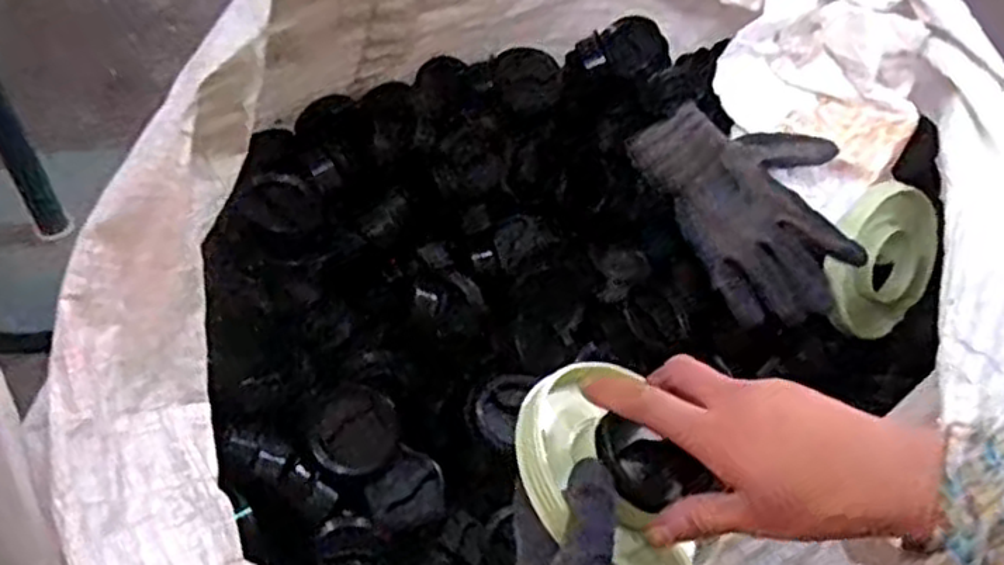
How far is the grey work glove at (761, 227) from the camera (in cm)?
73.4
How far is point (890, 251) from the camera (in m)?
0.72
